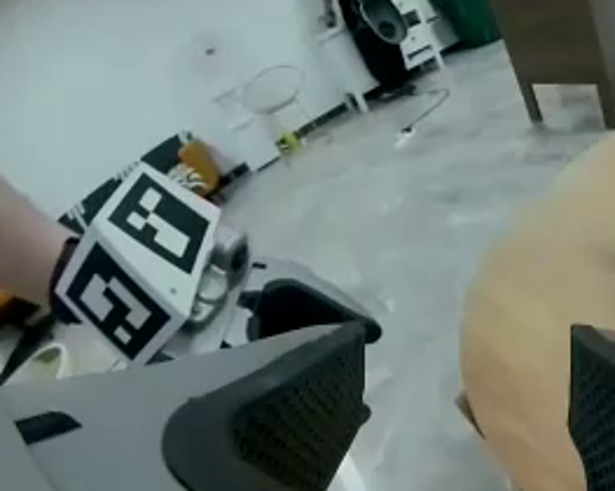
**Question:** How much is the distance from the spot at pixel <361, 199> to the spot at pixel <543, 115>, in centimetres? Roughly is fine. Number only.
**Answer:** 97

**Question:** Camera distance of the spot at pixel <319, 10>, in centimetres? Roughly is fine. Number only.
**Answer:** 302

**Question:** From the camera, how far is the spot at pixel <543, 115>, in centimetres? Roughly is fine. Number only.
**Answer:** 128

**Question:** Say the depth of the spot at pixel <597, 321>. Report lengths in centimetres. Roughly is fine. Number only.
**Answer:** 21

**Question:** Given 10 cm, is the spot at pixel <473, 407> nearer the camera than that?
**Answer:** No.

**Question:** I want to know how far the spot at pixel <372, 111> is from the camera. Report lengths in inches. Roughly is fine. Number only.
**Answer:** 115

